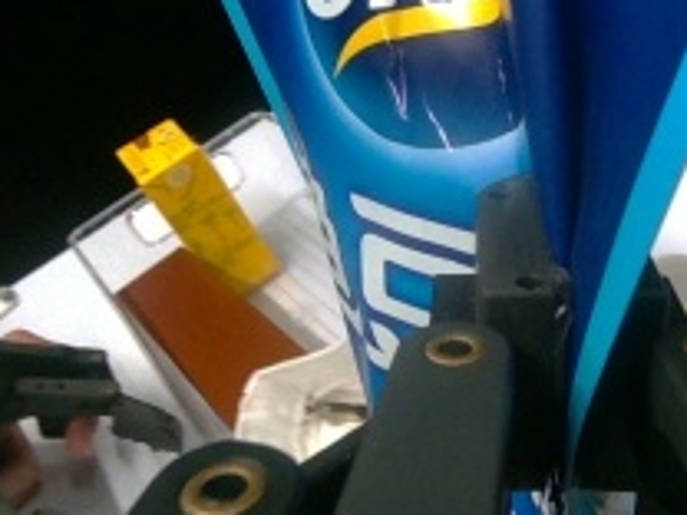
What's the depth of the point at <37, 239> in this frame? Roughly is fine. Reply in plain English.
In this image, the depth of the point at <37, 239> is roughly 136 centimeters.
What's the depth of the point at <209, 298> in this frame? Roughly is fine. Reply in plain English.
In this image, the depth of the point at <209, 298> is roughly 42 centimeters.
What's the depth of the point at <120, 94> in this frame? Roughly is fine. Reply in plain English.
In this image, the depth of the point at <120, 94> is roughly 131 centimeters.
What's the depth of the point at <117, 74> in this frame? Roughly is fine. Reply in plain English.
In this image, the depth of the point at <117, 74> is roughly 129 centimeters.
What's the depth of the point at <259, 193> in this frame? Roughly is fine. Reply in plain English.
In this image, the depth of the point at <259, 193> is roughly 60 centimeters.
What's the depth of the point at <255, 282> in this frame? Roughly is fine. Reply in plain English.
In this image, the depth of the point at <255, 282> is roughly 50 centimeters.
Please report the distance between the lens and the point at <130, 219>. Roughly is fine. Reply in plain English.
The distance between the lens and the point at <130, 219> is 53 centimeters.
